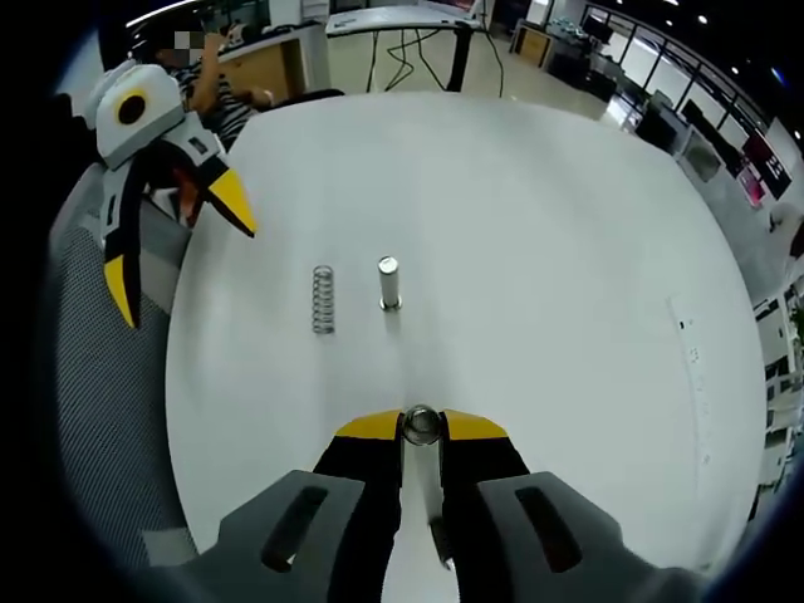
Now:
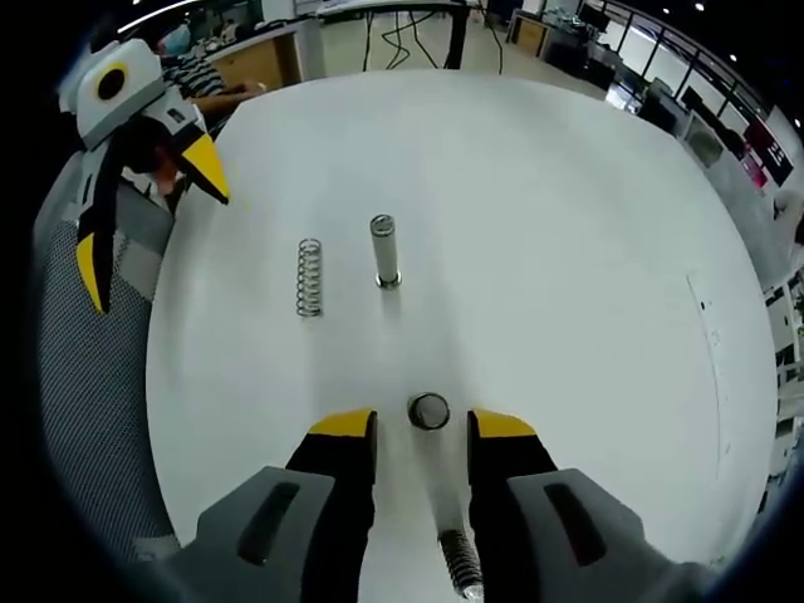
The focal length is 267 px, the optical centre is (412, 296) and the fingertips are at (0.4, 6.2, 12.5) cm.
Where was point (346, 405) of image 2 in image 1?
[364, 409]
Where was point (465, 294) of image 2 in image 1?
[456, 317]
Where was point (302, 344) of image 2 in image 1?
[315, 358]
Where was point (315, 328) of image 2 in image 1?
[328, 344]
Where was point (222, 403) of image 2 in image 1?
[242, 411]
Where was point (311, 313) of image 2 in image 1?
[325, 331]
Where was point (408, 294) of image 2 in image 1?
[408, 315]
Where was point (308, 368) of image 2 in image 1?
[321, 379]
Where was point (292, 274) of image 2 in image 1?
[307, 296]
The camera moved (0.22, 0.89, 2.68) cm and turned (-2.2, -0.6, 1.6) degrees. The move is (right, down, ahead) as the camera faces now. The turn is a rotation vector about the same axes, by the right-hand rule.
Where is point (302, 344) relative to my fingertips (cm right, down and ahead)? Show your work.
Match in image 1: (315, 358)
Lens distortion: small
Without the rotation = (315, 358) rotated by (2.2, 0.6, -1.6) degrees = (321, 350)
Shift in x = 321 - 302 = 19 px
Pixels from centre = 321 - 412 = -91 px
Depth = (focal length * move right - pixels from centre * move ahead) / shift = (267 * 0.22 - (-91) * 2.68) / 19 = (58.74 - (-243.88)) / 19 = 302.62 / 19 = 15.9 cm
Right of the camera: about -7.1 cm
Down from the camera: about 3.1 cm
Offset = (right, down, depth) - fingertips = (-7.1, 3.1, 15.9) - (0.4, 6.2, 12.5) = (-7.5, -3.1, 3.4) cm
If I closed now, would that point be between the fingertips? no
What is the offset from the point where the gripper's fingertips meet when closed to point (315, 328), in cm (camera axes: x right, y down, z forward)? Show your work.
Match in image 1: (328, 344)
Lens distortion: small
Without the rotation = (328, 344) rotated by (2.2, 0.6, -1.6) degrees = (333, 336)
Shift in x = 333 - 315 = 18 px
Pixels from centre = 333 - 412 = -79 px
Depth = (focal length * move right - pixels from centre * move ahead) / shift = (267 * 0.22 - (-79) * 2.68) / 18 = (58.74 - (-211.72)) / 18 = 270.46 / 18 = 15.0 cm
Right of the camera: about -5.7 cm
Down from the camera: about 1.9 cm
Offset = (right, down, depth) - fingertips = (-5.7, 1.9, 15.0) - (0.4, 6.2, 12.5) = (-6.1, -4.3, 2.5) cm
If I closed now, would that point be between the fingertips? no
